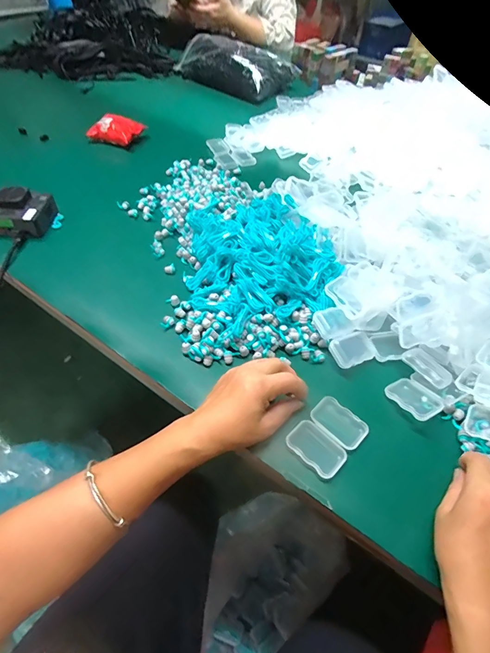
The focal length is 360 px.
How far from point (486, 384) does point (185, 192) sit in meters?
0.511

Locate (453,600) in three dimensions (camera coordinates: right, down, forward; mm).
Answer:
(154, 203, 270)

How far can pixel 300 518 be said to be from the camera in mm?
617

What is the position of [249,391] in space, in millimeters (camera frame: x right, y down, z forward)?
(5, 61, 343)

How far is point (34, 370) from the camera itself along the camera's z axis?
1.205 m

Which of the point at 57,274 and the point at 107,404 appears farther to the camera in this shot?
the point at 107,404

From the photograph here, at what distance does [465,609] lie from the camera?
261mm

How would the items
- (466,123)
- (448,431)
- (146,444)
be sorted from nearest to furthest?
(146,444) → (448,431) → (466,123)

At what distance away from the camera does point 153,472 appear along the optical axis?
31.6 cm

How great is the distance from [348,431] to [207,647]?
0.560m

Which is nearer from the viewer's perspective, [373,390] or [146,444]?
[146,444]

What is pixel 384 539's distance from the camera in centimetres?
32.0

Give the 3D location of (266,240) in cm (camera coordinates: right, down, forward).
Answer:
(3.0, -11.8, 49.9)

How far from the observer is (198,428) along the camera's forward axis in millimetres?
336

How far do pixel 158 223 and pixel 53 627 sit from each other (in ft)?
1.775

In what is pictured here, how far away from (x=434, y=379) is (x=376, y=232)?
0.772 feet

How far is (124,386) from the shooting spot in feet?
3.952

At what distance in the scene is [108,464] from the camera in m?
0.323

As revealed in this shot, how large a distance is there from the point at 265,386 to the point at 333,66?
109.0 cm

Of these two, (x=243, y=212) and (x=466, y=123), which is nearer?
(x=243, y=212)

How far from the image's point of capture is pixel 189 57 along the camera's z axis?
104.6cm

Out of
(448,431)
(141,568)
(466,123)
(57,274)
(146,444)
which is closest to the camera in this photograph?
(146,444)

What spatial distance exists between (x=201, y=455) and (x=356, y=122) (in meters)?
0.773
